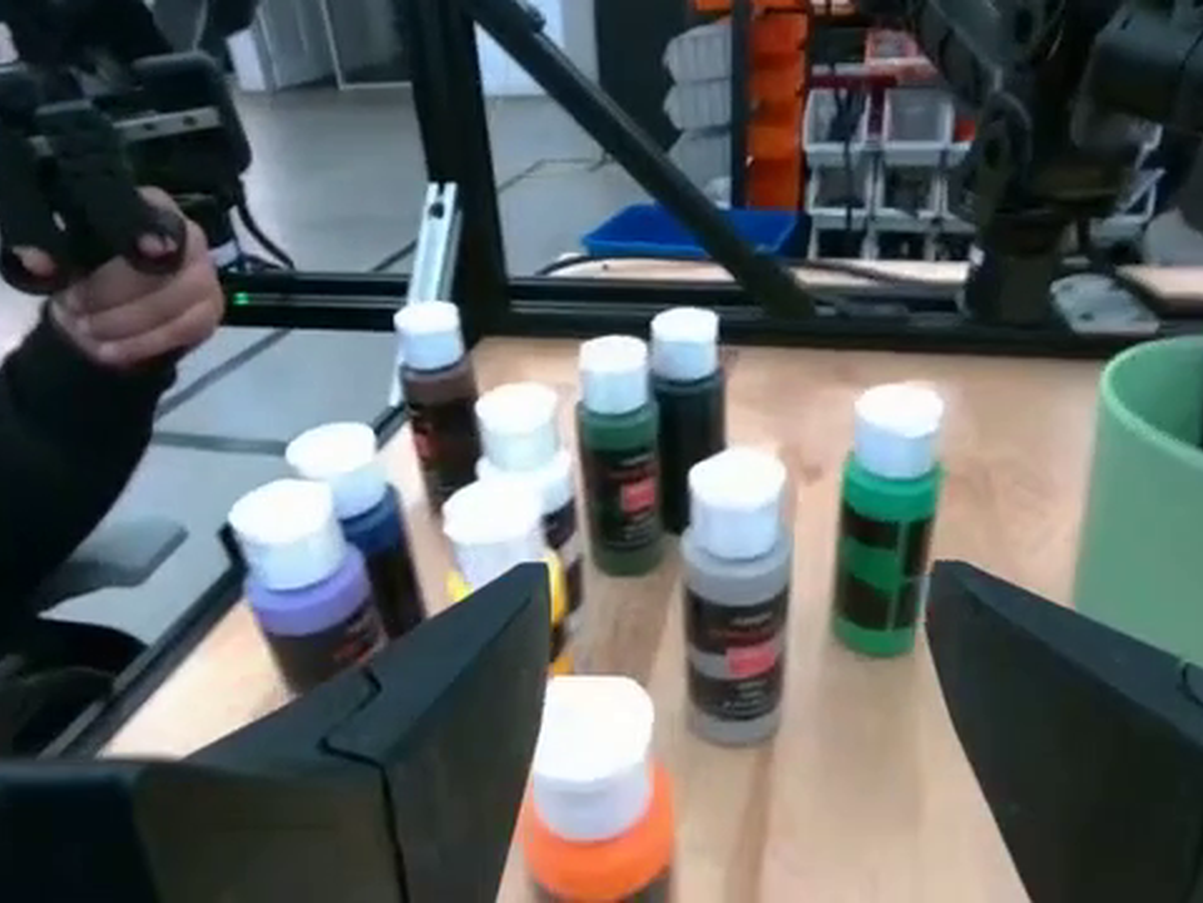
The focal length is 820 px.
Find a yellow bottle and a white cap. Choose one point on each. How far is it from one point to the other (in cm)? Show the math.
Yellow bottle: at (494, 510), depth ≈ 22.6 cm
White cap: at (595, 736), depth ≈ 15.4 cm
Difference across the image ≈ 5.1 cm
Depth difference = 22.6 - 15.4 = 7.2 cm
Total distance = √(difference across the image² + depth difference²) = √(5.1² + 7.2²) = 8.8 cm
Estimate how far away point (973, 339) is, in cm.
51.0
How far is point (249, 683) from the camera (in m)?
0.308
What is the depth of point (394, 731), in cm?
6.2
